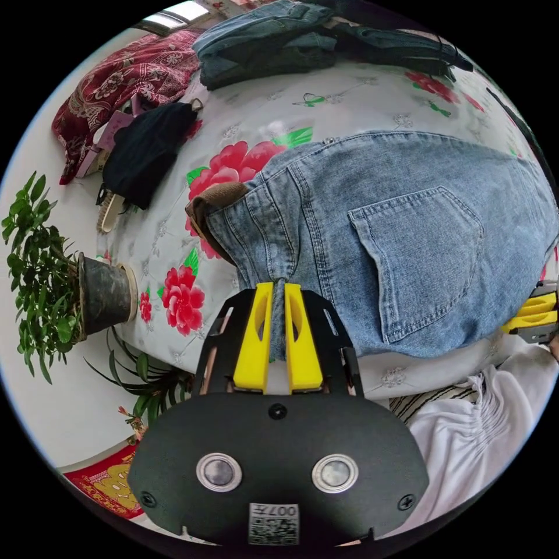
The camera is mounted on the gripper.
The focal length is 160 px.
[request] State how much farther from the camera the surface at (164, 239) is than the surface at (259, 148).
[reply] 77 mm
[request] How far into the scene is the surface at (283, 148), counting from the camera?
[reply] 190 mm
[request] Depth comparison between the surface at (321, 371) and the surface at (181, 195): which is farther?
[reply] The surface at (181, 195)
[request] Please give distance of the surface at (321, 371) from the surface at (164, 239).
[reply] 361 mm
[request] Estimate depth: the surface at (155, 347).
[reply] 312 mm
[request] What's the z-distance of the surface at (178, 234) from the camera?
[reply] 262 mm
[request] Estimate, in the real 3D scene, the distance from the surface at (178, 234) to the surface at (283, 148).
[reply] 234 mm
